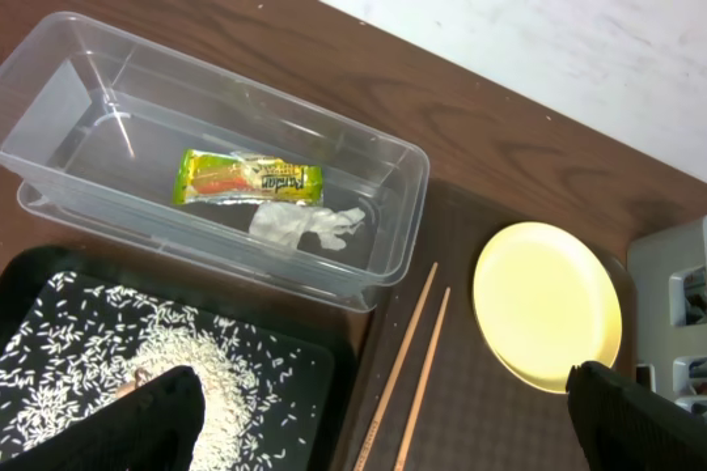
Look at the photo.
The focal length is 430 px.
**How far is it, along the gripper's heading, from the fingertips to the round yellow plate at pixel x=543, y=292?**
I'd say 333 millimeters.

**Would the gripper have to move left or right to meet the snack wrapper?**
Left, judging by the image.

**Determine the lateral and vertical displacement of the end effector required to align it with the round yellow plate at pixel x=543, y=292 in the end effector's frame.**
Move 182 millimeters to the right and 197 millimeters down.

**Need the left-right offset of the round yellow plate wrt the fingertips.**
Maybe 182 millimeters to the right.

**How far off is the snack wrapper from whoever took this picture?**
409 millimeters.

